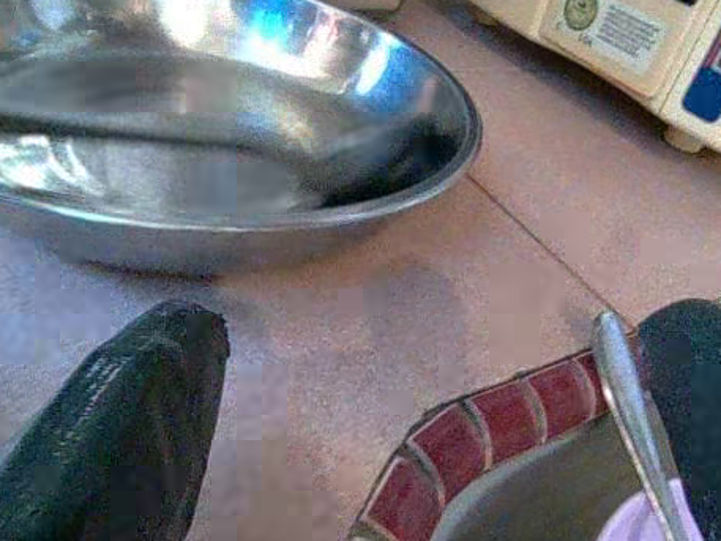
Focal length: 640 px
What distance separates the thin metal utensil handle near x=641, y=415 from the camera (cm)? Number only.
17.1
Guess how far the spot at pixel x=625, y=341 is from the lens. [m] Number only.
0.181
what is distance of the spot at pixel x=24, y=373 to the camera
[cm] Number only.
13.8
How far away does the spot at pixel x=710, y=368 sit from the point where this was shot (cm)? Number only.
8.0
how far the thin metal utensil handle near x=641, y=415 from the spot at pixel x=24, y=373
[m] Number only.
0.153
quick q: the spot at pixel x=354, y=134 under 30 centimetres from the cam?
Yes
